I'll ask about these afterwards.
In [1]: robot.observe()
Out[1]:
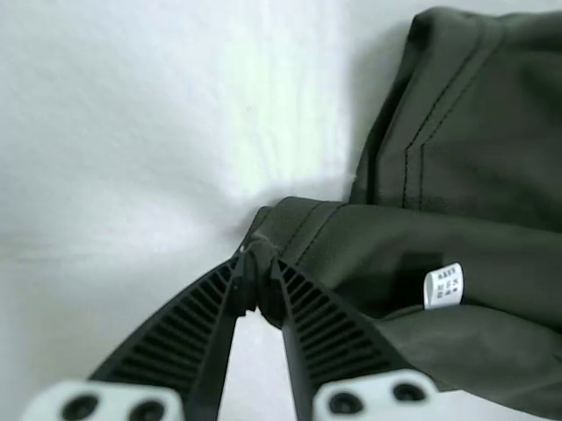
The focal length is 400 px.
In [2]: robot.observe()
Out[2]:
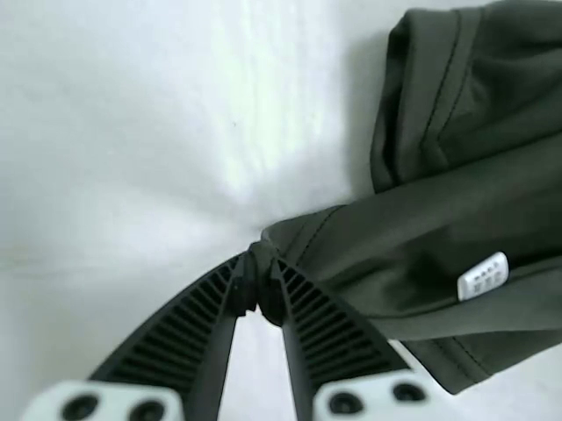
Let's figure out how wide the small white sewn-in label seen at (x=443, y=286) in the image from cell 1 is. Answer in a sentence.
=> The small white sewn-in label seen at (x=443, y=286) in the image from cell 1 has a width of 1.5 centimeters.
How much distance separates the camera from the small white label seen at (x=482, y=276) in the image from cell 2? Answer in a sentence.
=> Relative to the camera, the small white label seen at (x=482, y=276) in the image from cell 2 sits at a depth of 14.3 centimeters.
